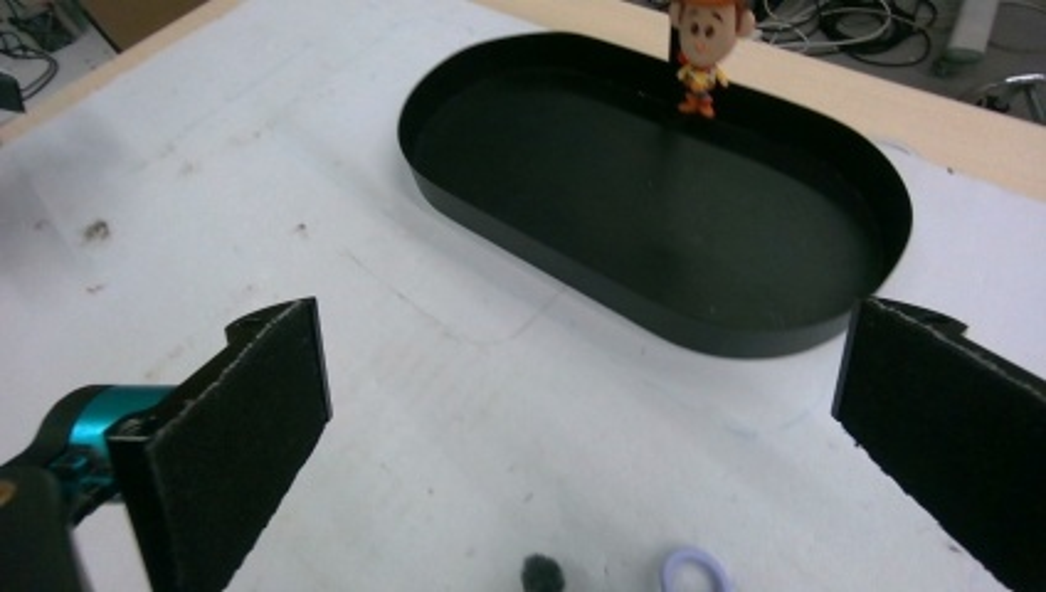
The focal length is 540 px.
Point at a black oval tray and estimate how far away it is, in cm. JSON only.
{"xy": [724, 223], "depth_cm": 29.4}
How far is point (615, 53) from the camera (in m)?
0.348
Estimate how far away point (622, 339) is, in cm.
26.8
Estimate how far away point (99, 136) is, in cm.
43.4
